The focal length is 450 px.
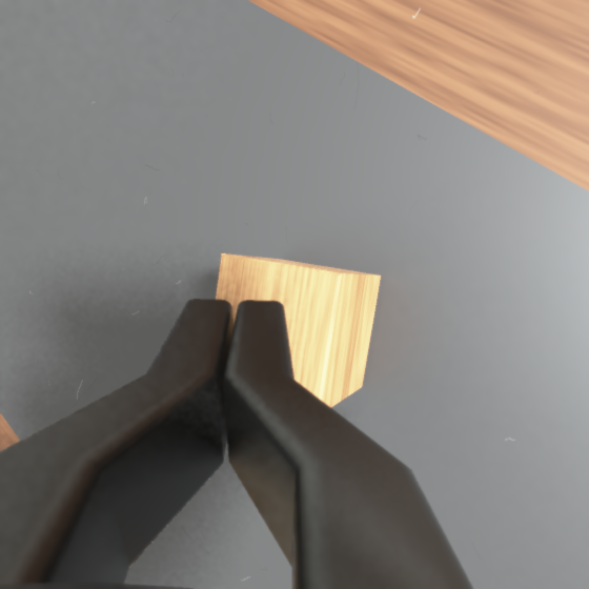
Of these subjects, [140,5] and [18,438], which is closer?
[140,5]

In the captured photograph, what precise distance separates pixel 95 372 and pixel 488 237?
154 millimetres

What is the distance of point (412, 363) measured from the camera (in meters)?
0.13

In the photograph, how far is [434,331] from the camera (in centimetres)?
12.5

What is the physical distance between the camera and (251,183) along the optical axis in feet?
0.49

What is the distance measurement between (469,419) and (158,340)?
0.11 metres

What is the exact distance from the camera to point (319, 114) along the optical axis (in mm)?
138

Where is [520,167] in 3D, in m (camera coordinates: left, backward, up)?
(-0.057, -0.115, 0.032)

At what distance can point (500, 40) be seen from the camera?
0.381ft

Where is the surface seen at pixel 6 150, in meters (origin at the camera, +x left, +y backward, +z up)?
(0.130, -0.206, 0.065)

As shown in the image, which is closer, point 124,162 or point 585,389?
point 585,389

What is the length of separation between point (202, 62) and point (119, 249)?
75 millimetres

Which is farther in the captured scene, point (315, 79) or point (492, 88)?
point (315, 79)

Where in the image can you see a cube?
(312,316)

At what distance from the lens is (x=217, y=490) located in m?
0.16

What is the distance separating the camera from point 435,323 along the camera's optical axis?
4.90 inches

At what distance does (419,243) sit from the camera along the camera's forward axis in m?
0.13

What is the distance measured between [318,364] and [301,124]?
0.08 m
